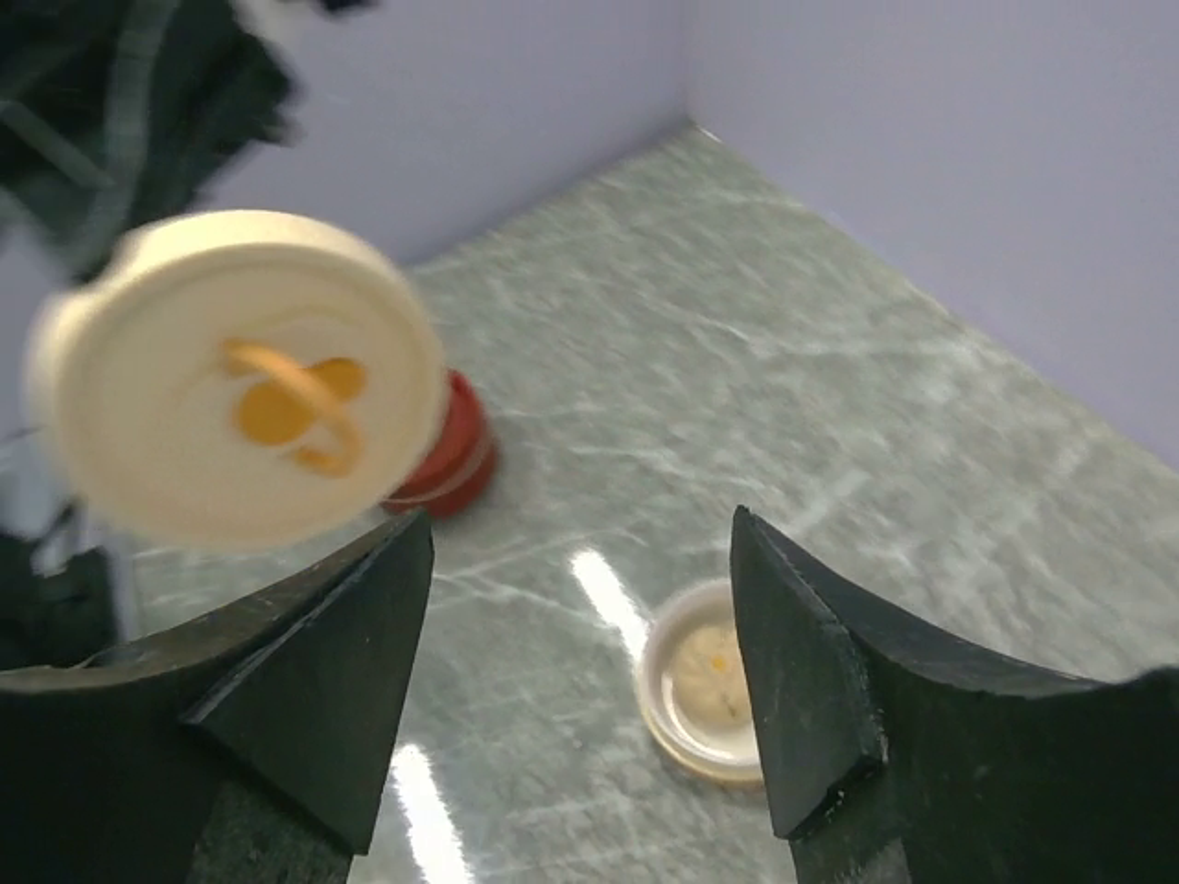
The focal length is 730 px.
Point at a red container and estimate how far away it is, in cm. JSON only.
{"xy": [455, 470], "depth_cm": 54.2}
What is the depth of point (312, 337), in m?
0.214
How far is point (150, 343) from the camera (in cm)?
19.5
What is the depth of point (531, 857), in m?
0.429
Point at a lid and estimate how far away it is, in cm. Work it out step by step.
Pixel: (240, 387)
Endpoints: (54, 461), (415, 298)
Size in pixels = √((415 − 54)² + (461 − 298)²) = 396 px
Real size ≈ 11.1 cm
Distance from the camera = focal length × real size ÷ size in pixels = 730 × 11.1 ÷ 396 = 20.5 cm
